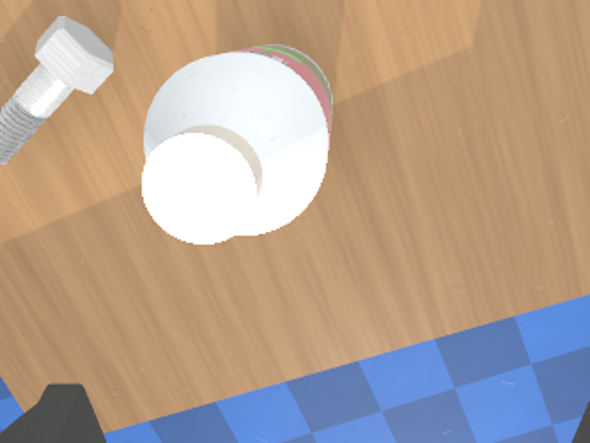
I need the actual distance from the bolt @ (46, 87) to the bottle @ (218, 163), not the on-screen one. (in cm) Tell me briefly.

Around 17.9 cm, point to point.

At what distance from the camera does the bottle @ (218, 163) appear in cm? Answer in a sentence.

It's about 13.6 cm away.

depth of the bolt @ (46, 87)
(in cm) Tell me briefly.

Estimated at 27.1 cm.

